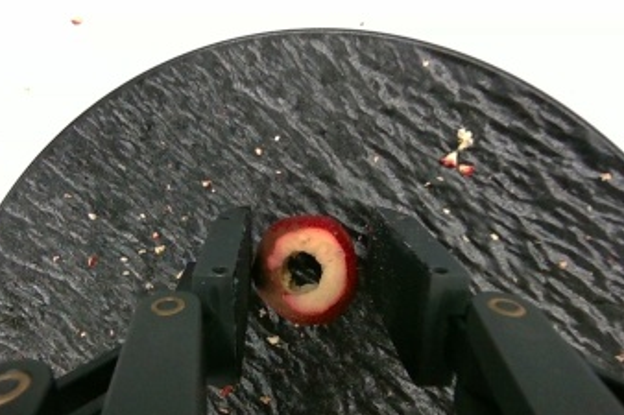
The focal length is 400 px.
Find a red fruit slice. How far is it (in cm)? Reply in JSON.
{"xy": [305, 248], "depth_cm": 10.2}
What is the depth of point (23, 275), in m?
0.120
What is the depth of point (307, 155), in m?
0.118
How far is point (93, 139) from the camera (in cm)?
12.0
